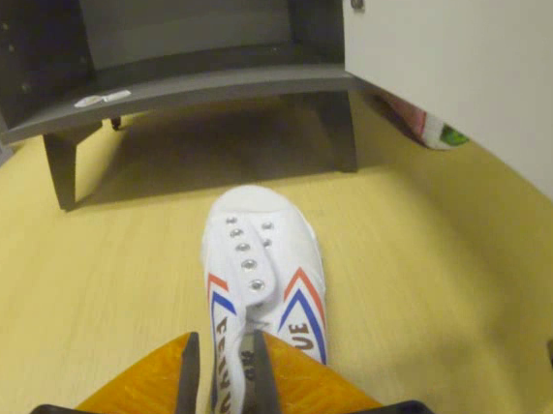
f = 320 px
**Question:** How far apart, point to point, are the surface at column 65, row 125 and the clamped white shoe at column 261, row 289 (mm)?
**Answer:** 239 mm

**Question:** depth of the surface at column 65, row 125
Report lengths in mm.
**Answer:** 235 mm

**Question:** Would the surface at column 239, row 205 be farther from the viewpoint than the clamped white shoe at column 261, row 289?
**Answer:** yes

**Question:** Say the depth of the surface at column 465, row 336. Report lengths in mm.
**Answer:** 195 mm

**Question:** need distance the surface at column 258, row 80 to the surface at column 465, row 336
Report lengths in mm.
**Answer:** 301 mm

